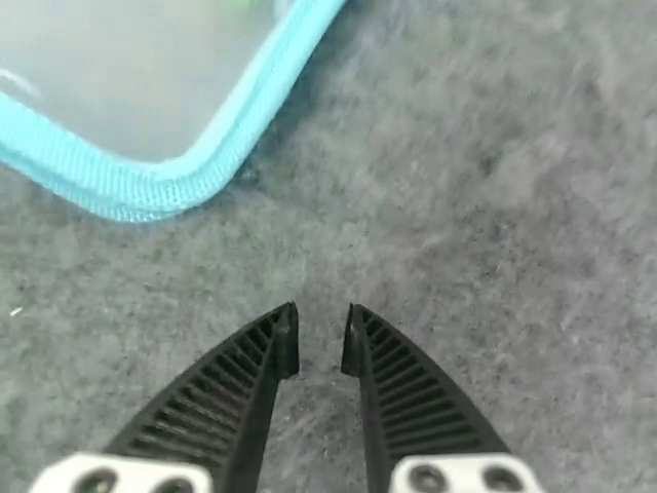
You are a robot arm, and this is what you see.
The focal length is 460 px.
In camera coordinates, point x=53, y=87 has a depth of one hundred thirty millimetres.
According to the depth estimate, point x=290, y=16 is one hundred thirty-six millimetres from the camera.
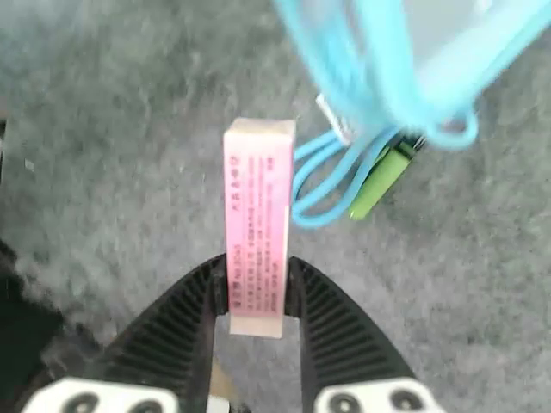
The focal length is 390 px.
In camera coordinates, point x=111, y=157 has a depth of two hundred eight millimetres.
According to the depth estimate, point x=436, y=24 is one hundred eighty-six millimetres from the camera.
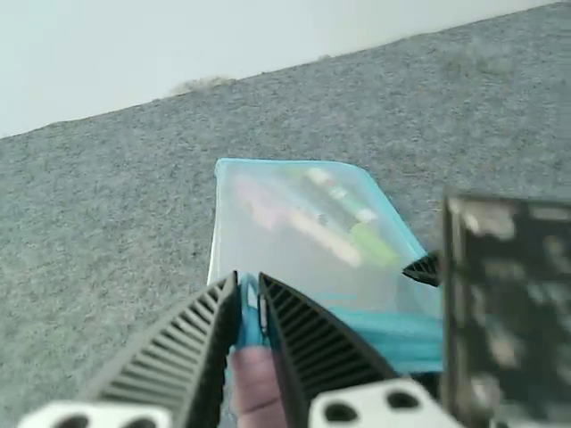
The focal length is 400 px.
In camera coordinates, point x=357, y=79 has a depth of four hundred two millimetres.
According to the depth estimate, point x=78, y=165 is three hundred fifty-eight millimetres from the camera.
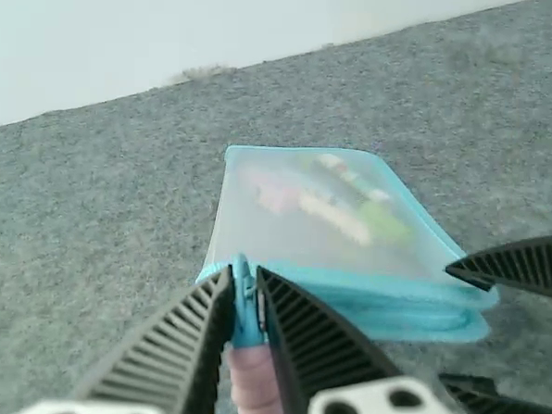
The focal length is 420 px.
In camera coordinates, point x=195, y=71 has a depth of four hundred sixteen millimetres.
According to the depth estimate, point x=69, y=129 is three hundred eighty-five millimetres from the camera.
